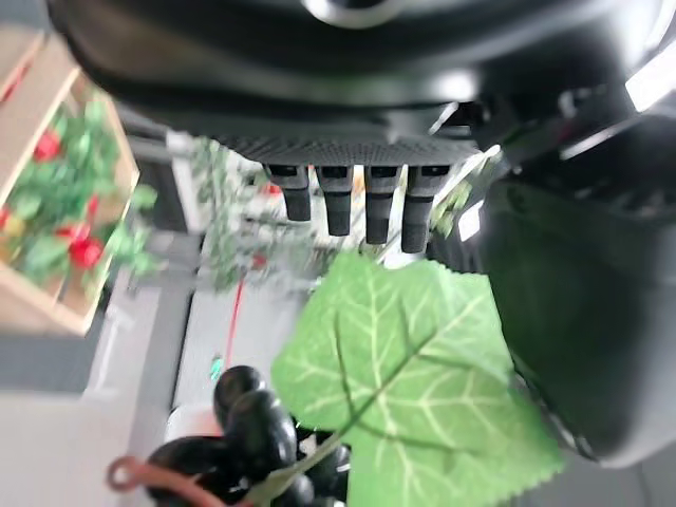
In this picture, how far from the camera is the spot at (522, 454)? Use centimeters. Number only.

14.2

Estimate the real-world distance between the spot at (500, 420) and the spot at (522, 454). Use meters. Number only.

0.015

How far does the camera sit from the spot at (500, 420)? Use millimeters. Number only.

149

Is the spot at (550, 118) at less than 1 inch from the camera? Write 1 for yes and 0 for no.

0

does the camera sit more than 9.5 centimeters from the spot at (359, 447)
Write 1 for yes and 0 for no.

1

